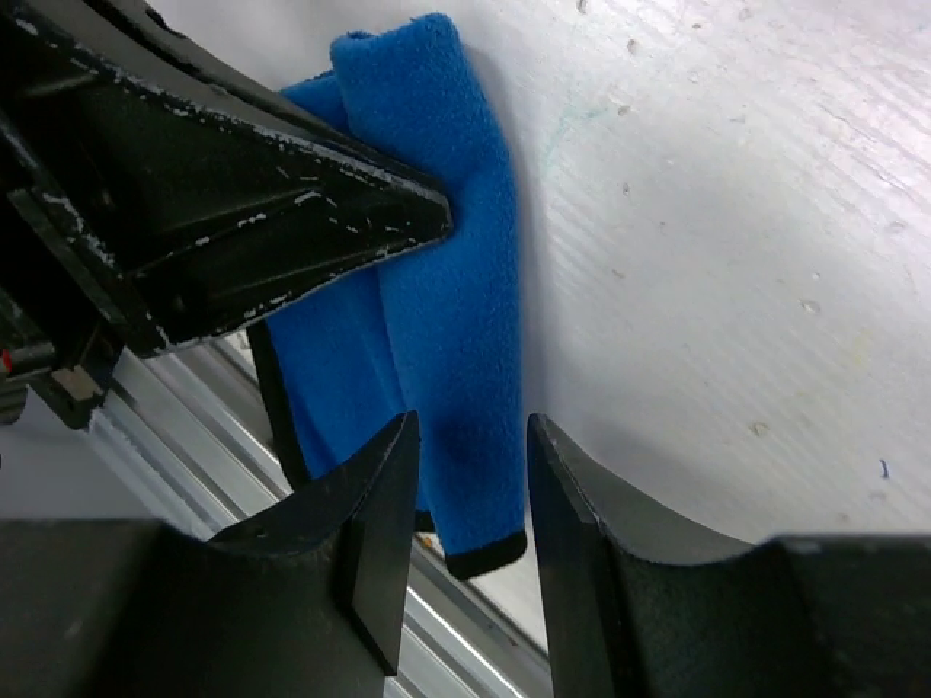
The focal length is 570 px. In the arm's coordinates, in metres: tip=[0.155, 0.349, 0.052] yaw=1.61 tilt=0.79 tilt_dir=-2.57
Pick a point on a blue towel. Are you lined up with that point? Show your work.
Blue towel: pixel (418, 330)
Going straight down, the gripper lands at: (506, 404)
Error right in the picture ≈ -0.024 m
Error up in the picture ≈ 0.022 m
Picture right, in the arm's axes = (cos(yaw), sin(yaw)) = (cos(1.61), sin(1.61)) = (-0.039, 0.999)
Picture up, in the arm's axes = (-sin(yaw), cos(yaw)) = (-0.999, -0.039)
Move = error right × picture right + error up × picture up = -0.024 × (-0.039, 0.999) + 0.022 × (-0.999, -0.039) = (-0.021, -0.025) m
New position = tip + move = (0.155, 0.349) + (-0.021, -0.025) = (0.134, 0.324) m
Distance to move = √((-0.021)² + (-0.025)²) = 0.033 m
Lined up (within 0.02 m)? 0.033 ≥ 0.02, so no
